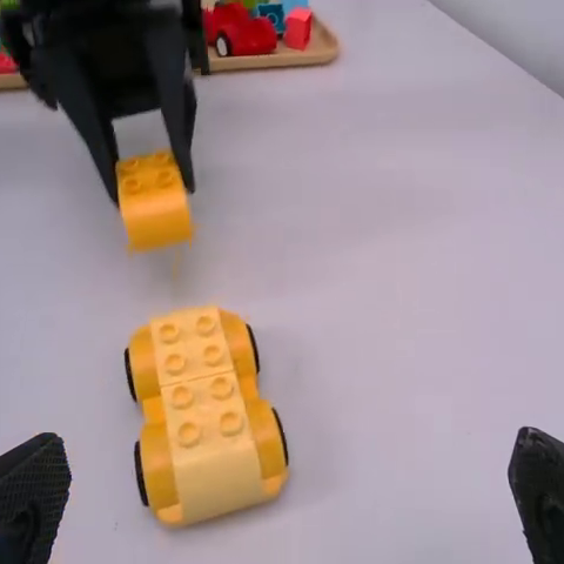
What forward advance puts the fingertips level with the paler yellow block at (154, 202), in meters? Around 0.144 meters forward.
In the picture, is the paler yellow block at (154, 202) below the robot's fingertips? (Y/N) N.
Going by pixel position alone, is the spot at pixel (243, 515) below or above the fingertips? The spot at pixel (243, 515) appears below the fingertips in the picture.
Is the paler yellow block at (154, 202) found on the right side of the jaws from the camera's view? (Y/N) N
